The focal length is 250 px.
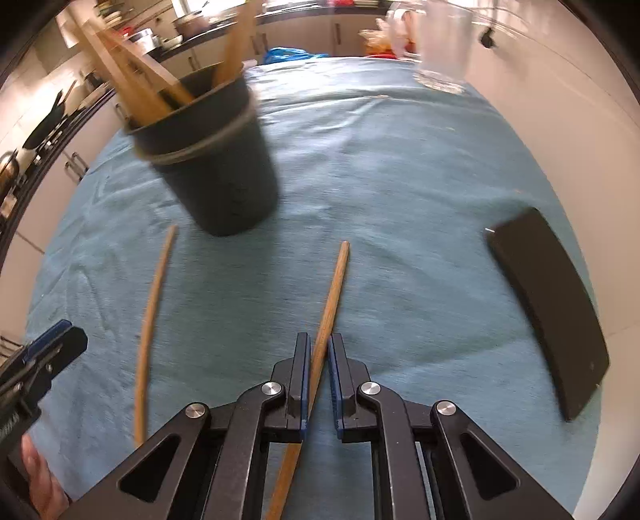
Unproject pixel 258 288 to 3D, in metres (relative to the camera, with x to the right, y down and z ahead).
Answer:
(-0.035, 0.007, 0.148)

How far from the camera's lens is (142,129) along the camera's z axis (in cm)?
7.7

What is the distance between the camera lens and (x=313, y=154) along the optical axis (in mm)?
192

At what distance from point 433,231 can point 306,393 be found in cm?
13.0

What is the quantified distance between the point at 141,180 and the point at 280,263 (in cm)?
22.0

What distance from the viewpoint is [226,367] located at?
12.9 centimetres

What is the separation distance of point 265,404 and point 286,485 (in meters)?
0.08

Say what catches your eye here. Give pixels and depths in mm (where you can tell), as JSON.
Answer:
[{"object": "dark utensil holder", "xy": [212, 160], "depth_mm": 107}, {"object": "black phone", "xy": [552, 304]}, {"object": "clear glass", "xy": [440, 44]}]

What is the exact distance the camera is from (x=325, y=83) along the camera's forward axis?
259 millimetres

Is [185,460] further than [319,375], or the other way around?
[319,375]

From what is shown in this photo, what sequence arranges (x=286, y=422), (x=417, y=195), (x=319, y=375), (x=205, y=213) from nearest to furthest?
(x=286, y=422) → (x=319, y=375) → (x=205, y=213) → (x=417, y=195)

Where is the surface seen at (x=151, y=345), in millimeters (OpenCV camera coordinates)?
(-113, 48, 138)

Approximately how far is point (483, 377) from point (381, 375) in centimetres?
6.3

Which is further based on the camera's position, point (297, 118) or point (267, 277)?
point (297, 118)

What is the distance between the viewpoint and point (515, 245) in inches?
5.15

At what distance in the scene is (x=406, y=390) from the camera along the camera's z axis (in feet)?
0.37

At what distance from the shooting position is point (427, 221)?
0.15 meters

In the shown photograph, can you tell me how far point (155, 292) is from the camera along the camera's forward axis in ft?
0.50
